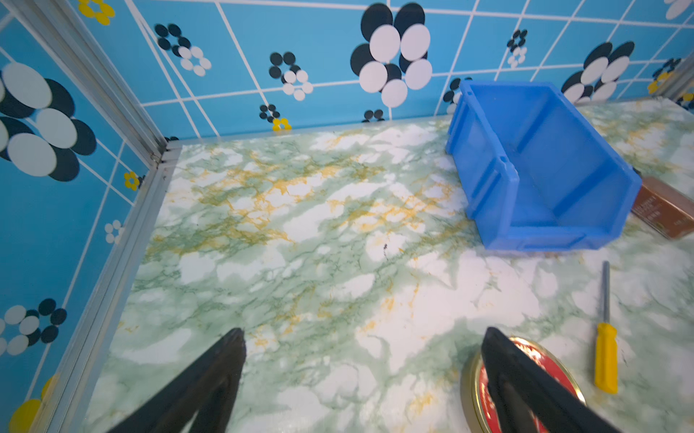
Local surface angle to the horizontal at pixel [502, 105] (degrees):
89
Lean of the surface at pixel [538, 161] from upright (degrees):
4
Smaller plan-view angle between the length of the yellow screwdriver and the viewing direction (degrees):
19
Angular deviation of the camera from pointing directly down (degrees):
34
